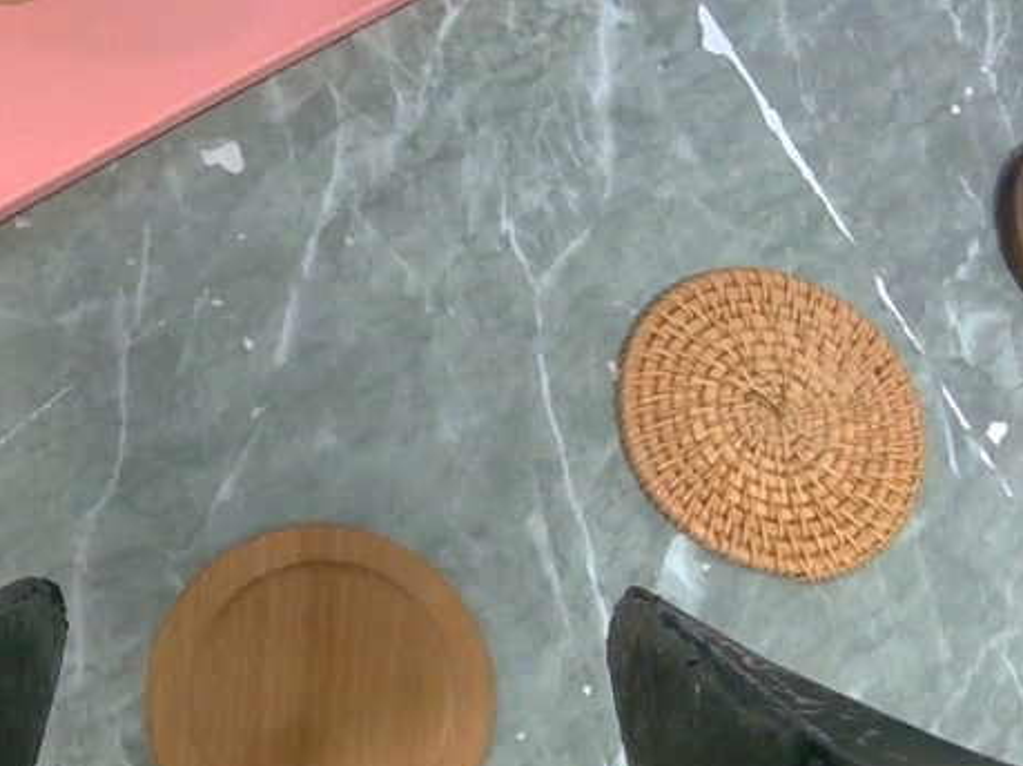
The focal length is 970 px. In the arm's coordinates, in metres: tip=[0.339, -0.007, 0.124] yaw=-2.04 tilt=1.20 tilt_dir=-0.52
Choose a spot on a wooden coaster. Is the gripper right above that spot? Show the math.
Wooden coaster: pixel (322, 691)
Spot straight below the gripper: (299, 675)
Error right in the picture ≈ 0.006 m
Error up in the picture ≈ -0.005 m
Picture right, in the arm's axes = (cos(yaw), sin(yaw)) = (cos(-2.04), sin(-2.04)) = (-0.452, -0.892)
Picture up, in the arm's axes = (-sin(yaw), cos(yaw)) = (0.892, -0.452)
Move = error right × picture right + error up × picture up = 0.006 × (-0.452, -0.892) + (-0.005) × (0.892, -0.452) = (-0.007, -0.003) m
Target = tip + move = (0.339, -0.007) + (-0.007, -0.003) = (0.332, -0.010) m
Distance to move = √((-0.007)² + (-0.003)²) = 0.008 m
Lined up (within 0.02 m)? 0.008 < 0.02, so yes
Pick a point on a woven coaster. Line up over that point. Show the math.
Woven coaster: pixel (770, 413)
Spot straight below the gripper: (299, 675)
Error right in the picture ≈ 0.140 m
Error up in the picture ≈ 0.081 m
Picture right, in the arm's axes = (cos(yaw), sin(yaw)) = (cos(-2.04), sin(-2.04)) = (-0.452, -0.892)
Picture up, in the arm's axes = (-sin(yaw), cos(yaw)) = (0.892, -0.452)
Move = error right × picture right + error up × picture up = 0.140 × (-0.452, -0.892) + 0.081 × (0.892, -0.452) = (0.009, -0.161) m
Target = tip + move = (0.339, -0.007) + (0.009, -0.161) = (0.348, -0.168) m
Distance to move = √(0.009² + (-0.161)²) = 0.161 m
Lined up before the move (within 0.02 m)? 0.161 ≥ 0.02, so no
